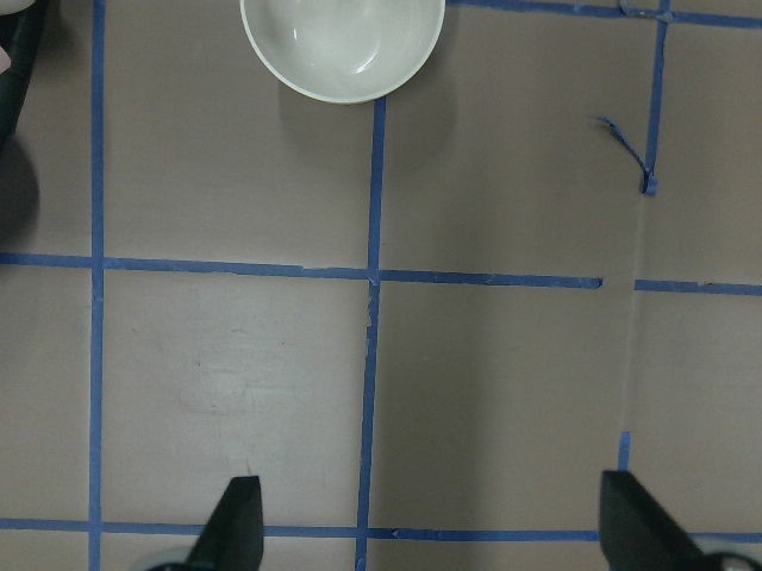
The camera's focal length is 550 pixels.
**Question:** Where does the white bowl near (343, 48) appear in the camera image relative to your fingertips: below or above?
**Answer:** Above

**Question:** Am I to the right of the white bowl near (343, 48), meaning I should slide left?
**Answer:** Yes

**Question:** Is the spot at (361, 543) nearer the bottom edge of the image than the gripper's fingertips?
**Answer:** Yes

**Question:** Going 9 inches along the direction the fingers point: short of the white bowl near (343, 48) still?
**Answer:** Yes

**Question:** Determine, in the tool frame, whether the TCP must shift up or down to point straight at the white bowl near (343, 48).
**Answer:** Up

